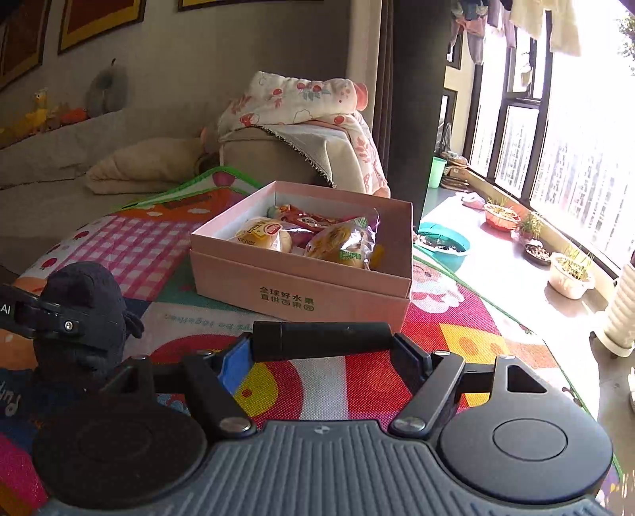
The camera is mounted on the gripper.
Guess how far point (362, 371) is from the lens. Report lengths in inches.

Approximately 8.7 in.

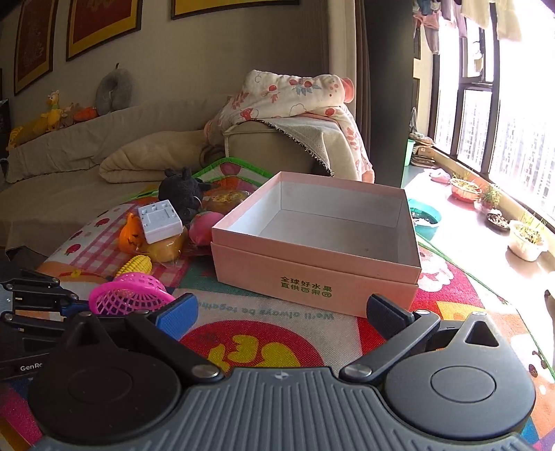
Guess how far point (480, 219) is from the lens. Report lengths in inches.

Approximately 62.6 in.

